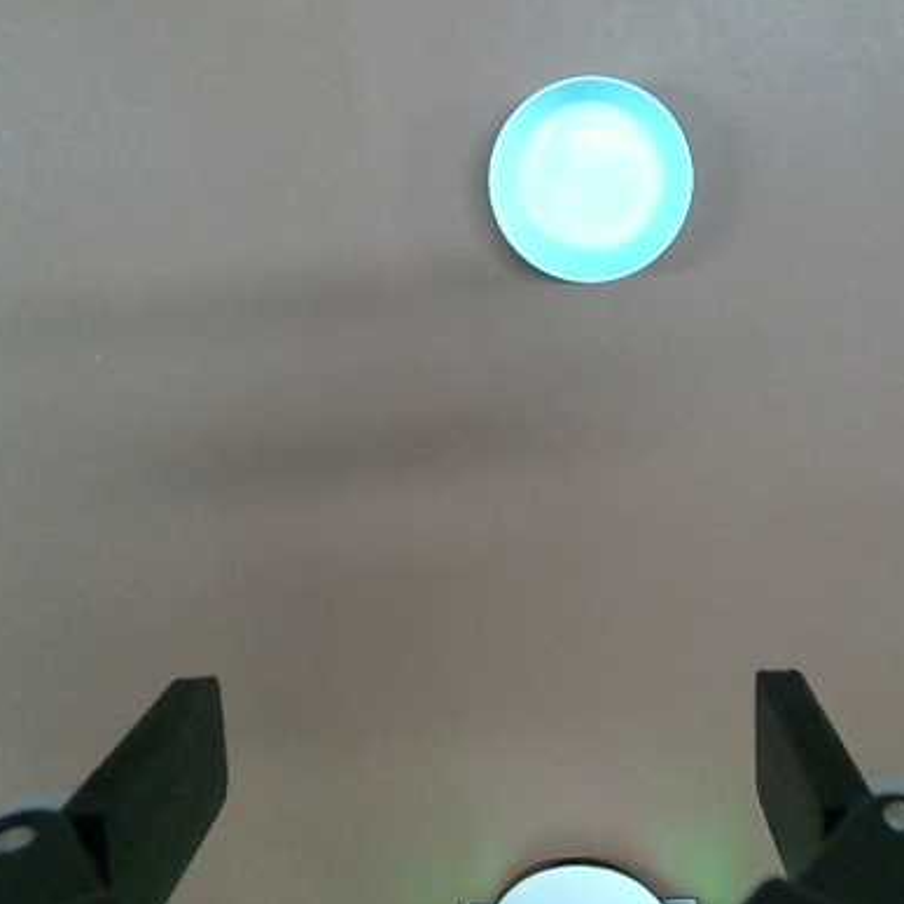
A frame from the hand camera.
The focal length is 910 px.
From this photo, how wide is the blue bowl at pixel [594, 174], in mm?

123 mm

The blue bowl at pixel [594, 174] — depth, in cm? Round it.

56 cm

